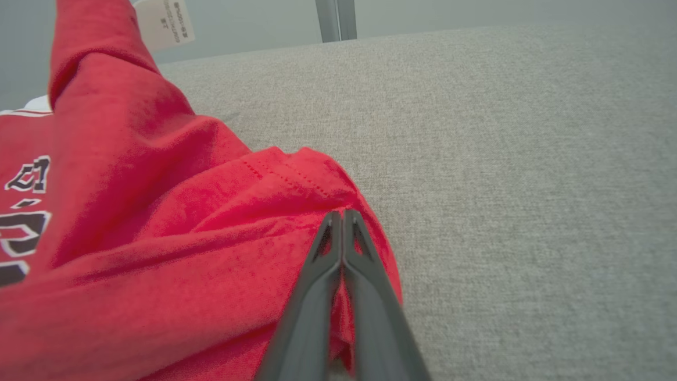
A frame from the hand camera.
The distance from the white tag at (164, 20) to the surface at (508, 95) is 21.0 centimeters.
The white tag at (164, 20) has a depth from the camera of 15.1 centimeters.
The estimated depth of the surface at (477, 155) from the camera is 15.5 centimeters.
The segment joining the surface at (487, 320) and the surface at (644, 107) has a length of 17.6 centimeters.
